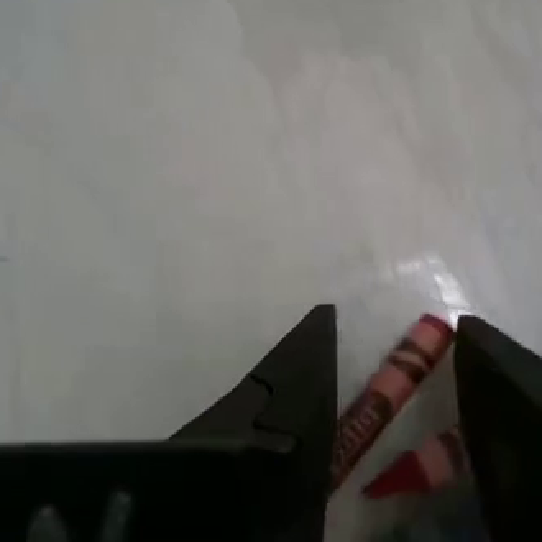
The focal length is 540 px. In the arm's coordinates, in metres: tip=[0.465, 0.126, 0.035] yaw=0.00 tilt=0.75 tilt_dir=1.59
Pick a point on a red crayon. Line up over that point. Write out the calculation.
Red crayon: pixel (381, 393)
Going straight down, the gripper lands at: (397, 339)
Gap right in the picture ≈ -0.003 m
Gap up in the picture ≈ -0.011 m
Picture right, in the arm's axes = (cos(yaw), sin(yaw)) = (cos(0.00), sin(0.00)) = (1.000, 0.000)
Picture up, in the arm's axes = (-sin(yaw), cos(yaw)) = (0.000, 1.000)
Move = gap right · picture right + gap up · picture up = -0.003 · (1.000, 0.000) + (-0.011) · (0.000, 1.000) = (-0.003, -0.011) m
Goal = tip + move = (0.465, 0.126) + (-0.003, -0.011) = (0.462, 0.115) m
Distance to move = √((-0.003)² + (-0.011)²) = 0.011 m
Lined up already (within 0.02 m)? 0.011 < 0.02, so yes
